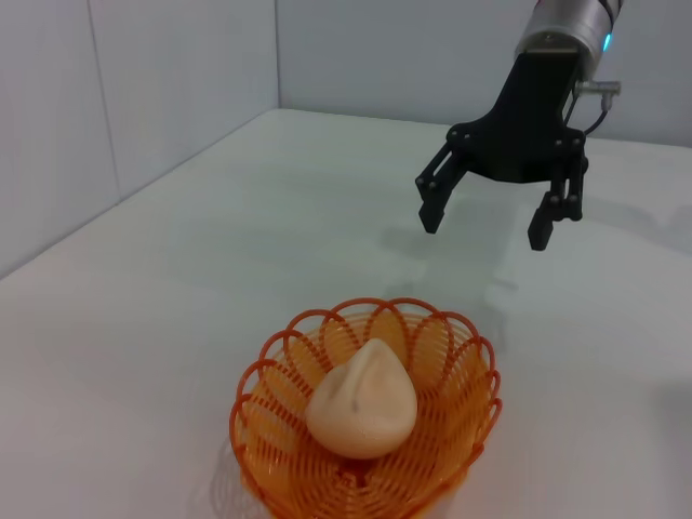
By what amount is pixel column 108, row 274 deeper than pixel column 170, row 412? Pixel column 108, row 274 is more remote from the camera than pixel column 170, row 412 by 136 millimeters.
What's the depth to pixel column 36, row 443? The distance from the camera to pixel column 36, row 443 is 353 millimeters.
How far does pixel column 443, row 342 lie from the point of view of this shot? In camera coordinates, pixel column 443, row 342 has a depth of 386 millimeters.
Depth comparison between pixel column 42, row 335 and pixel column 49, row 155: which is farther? Given pixel column 42, row 335 and pixel column 49, row 155, the farther one from the lens is pixel column 49, row 155.
